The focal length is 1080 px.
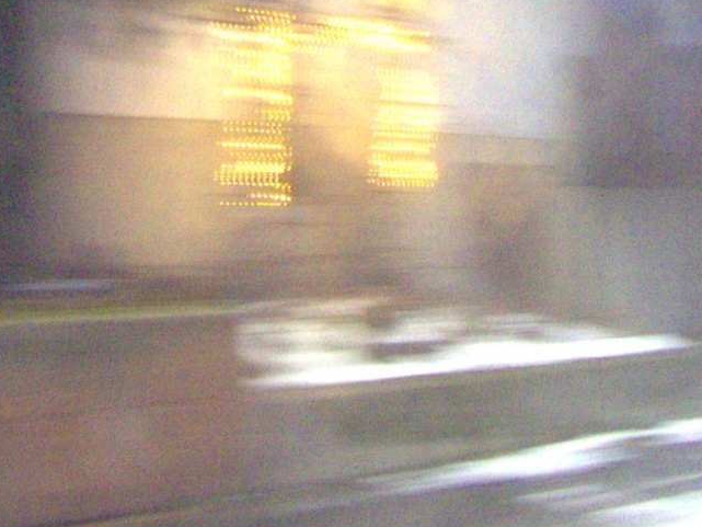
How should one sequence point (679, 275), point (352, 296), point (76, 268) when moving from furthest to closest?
point (679, 275) > point (352, 296) > point (76, 268)

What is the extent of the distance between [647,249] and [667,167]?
1.55 meters

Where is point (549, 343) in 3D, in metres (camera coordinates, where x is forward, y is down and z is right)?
(6.58, 0.45, 1.16)

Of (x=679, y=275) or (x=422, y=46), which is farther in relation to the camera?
(x=679, y=275)

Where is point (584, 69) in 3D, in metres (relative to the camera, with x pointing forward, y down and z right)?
(9.83, -1.67, 2.07)

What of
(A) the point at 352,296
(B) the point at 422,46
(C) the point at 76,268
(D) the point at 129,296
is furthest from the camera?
(B) the point at 422,46

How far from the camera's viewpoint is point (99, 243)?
6.93 meters

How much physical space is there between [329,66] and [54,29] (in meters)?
2.34

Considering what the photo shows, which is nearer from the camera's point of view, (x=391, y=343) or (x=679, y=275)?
(x=391, y=343)

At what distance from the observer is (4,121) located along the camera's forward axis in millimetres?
5378

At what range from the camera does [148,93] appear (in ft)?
23.5

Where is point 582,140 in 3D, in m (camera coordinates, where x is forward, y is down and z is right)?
(9.96, -1.08, 2.06)

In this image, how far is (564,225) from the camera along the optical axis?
997 cm

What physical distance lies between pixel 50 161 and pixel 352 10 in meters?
2.84

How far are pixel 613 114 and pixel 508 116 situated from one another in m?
0.93

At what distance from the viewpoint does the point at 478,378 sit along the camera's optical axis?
19.7 ft

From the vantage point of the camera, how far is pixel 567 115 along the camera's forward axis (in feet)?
33.5

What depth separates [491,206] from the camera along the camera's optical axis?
971cm

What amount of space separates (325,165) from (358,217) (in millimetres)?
509

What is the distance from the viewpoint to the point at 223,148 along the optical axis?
24.8ft

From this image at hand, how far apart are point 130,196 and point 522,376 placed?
2774mm

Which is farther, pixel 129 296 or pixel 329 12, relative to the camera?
pixel 329 12

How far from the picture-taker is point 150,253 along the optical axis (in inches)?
281
